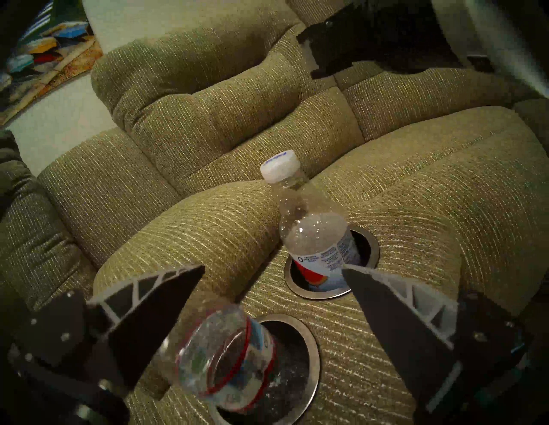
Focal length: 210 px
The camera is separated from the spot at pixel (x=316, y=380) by 132 mm.
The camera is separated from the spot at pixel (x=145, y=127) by 528 mm.
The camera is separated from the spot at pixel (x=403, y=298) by 69 mm.
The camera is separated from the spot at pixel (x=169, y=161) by 553 mm.
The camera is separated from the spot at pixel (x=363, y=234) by 233 mm.
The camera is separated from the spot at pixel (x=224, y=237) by 244 mm.
